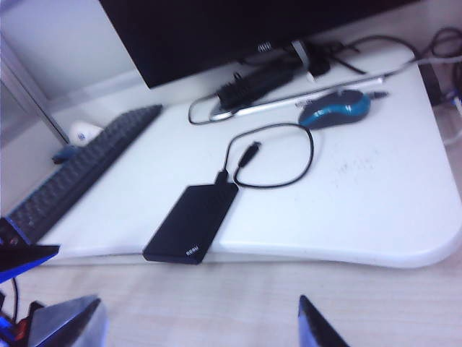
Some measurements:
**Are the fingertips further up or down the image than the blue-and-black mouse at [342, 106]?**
down

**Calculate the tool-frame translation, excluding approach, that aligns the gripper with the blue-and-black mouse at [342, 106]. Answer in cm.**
right by 14.0 cm and down by 6.8 cm

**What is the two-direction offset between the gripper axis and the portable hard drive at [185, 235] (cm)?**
left by 5.2 cm and down by 17.3 cm

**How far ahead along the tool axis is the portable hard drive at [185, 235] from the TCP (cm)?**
~21.7 cm

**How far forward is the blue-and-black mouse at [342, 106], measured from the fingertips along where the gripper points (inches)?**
~13.7 in

